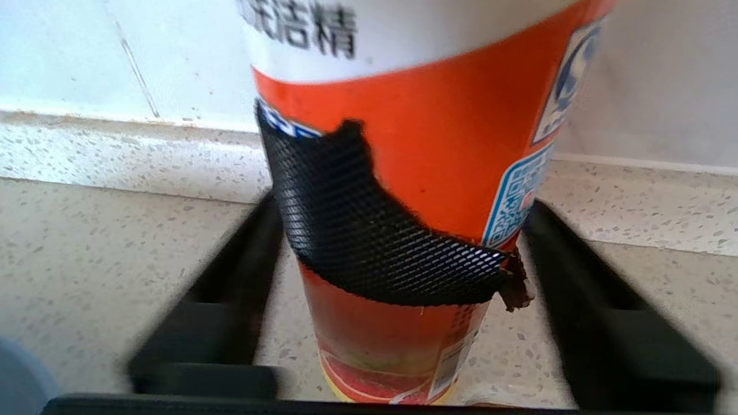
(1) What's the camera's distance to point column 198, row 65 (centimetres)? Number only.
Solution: 18.1
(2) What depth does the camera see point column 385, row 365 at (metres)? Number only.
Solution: 0.091
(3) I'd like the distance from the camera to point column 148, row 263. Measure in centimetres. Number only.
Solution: 19.1
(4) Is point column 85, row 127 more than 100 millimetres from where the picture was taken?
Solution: Yes.
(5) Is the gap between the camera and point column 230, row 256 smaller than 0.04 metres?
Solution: No.
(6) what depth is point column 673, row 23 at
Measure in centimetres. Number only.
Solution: 13.5
